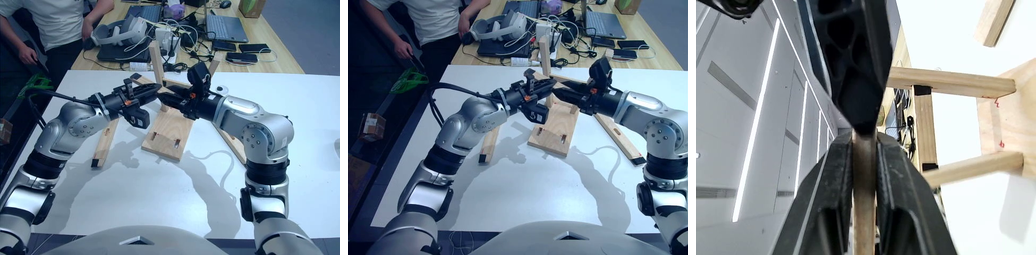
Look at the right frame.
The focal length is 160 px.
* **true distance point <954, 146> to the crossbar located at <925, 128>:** 219 mm.
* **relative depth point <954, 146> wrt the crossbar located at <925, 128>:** 168 mm.
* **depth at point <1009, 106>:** 216 mm.
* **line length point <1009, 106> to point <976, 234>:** 268 mm.
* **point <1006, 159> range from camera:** 199 mm.
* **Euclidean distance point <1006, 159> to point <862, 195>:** 210 mm.
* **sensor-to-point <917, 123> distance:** 223 mm.
